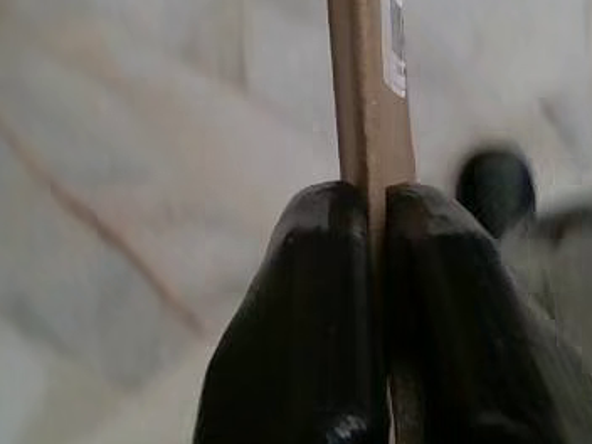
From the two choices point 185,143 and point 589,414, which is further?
point 185,143

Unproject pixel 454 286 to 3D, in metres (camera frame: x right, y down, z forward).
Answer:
(0.016, 0.006, 0.068)

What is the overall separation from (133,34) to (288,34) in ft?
0.540

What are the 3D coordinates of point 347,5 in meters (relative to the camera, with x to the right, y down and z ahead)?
(0.007, -0.030, 0.091)

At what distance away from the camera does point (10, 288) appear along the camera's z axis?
75.1 cm

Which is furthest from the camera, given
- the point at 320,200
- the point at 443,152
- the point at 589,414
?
the point at 443,152

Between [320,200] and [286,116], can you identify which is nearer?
[320,200]

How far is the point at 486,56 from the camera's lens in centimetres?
62.3

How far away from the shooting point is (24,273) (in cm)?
74.3

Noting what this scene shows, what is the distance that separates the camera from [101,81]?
2.327 ft

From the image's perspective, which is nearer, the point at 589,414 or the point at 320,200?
the point at 589,414

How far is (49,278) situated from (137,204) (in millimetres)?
127

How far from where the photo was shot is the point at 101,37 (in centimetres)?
70.8

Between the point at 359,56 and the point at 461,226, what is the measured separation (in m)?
0.028

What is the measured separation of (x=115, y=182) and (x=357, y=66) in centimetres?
64.6

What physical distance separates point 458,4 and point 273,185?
0.248 metres

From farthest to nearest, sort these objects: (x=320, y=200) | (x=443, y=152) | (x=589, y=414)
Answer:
1. (x=443, y=152)
2. (x=320, y=200)
3. (x=589, y=414)

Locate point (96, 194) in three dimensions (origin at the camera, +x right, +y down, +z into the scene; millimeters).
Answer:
(-205, -30, 712)

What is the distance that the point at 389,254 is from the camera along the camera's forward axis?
8.4 centimetres

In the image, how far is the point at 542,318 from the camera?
0.067 m

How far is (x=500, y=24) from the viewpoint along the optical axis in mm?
619

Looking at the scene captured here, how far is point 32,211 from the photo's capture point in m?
0.738

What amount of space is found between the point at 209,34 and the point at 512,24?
294 mm
